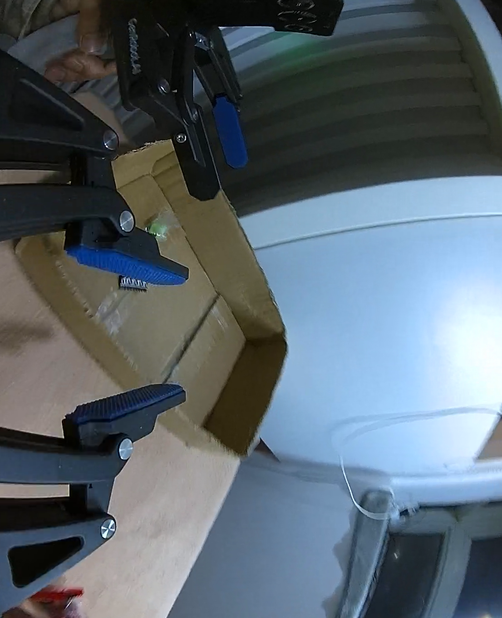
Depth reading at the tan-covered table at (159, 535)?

19.8 cm from the camera.

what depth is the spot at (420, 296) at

I'd estimate 25.7 cm.

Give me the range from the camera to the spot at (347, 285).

About 28.5 cm from the camera.

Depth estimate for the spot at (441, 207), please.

Roughly 18.8 cm.

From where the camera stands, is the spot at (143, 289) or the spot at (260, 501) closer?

That's the spot at (143, 289).

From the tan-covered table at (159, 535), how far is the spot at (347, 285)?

The distance is about 32.6 cm.

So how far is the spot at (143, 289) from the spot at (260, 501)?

~67.0 cm

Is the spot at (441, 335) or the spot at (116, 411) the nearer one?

The spot at (116, 411) is in front.

